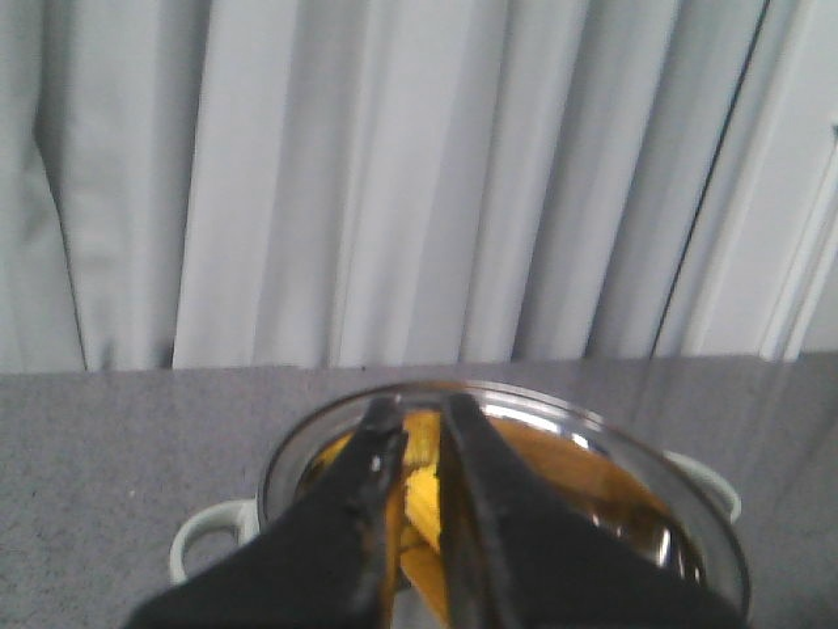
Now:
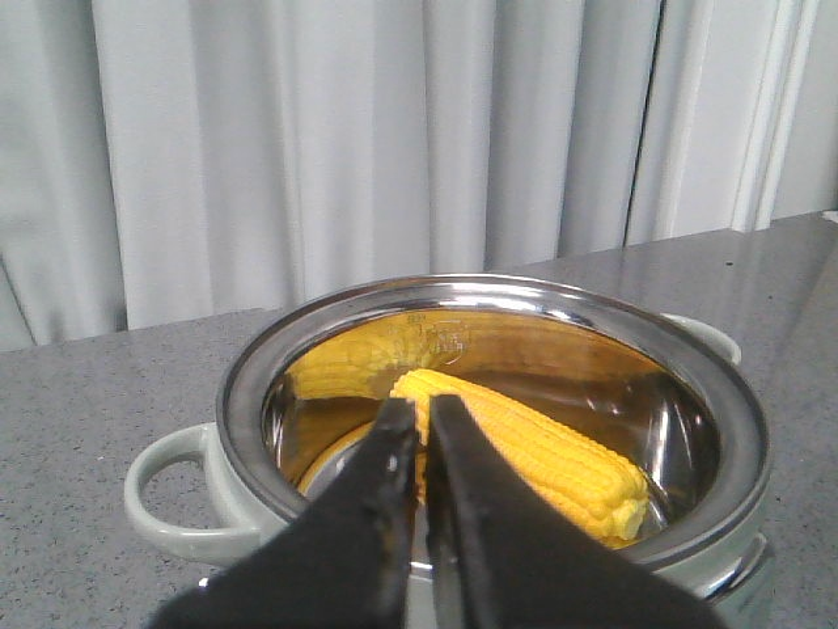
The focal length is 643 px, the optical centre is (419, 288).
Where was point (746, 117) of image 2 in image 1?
[785, 251]
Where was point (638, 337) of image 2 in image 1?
[647, 476]
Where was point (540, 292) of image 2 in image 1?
[563, 415]
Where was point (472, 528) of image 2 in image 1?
on the gripper
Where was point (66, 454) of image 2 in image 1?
[101, 484]
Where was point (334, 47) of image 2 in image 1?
[404, 142]
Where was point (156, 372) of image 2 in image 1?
[192, 415]
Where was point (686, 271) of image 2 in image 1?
[708, 393]
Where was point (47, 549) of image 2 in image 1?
[74, 577]
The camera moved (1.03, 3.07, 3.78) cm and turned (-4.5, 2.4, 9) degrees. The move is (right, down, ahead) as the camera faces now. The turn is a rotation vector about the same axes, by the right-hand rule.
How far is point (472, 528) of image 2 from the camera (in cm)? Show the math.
In image 1: it moves with the camera, so can't triangulate
Depth ≈ 7.0 cm
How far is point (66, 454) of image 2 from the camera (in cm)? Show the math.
In image 1: (101, 484)
Lens distortion: small
With the camera's turn undone = (101, 484) rotated by (4.5, -2.4, -9) degrees = (106, 482)
Disparity in x = 106 − 66 = 40 px
Pixels from centre = 106 − 419 = -313 px
Depth = (focal length × move right − pixels from centre × move ahead) / disparity = (643 × 1.03 − (-313) × 3.78) / 40 = (662.29 − (-1183.14)) / 40 = 1845.43 / 40 = 46.1 cm
